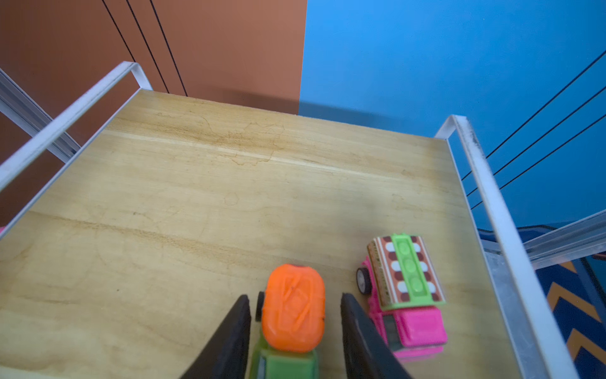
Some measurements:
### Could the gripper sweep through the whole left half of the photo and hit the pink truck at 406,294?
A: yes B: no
B

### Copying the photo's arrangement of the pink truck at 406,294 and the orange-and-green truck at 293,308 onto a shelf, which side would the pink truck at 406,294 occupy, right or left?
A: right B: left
A

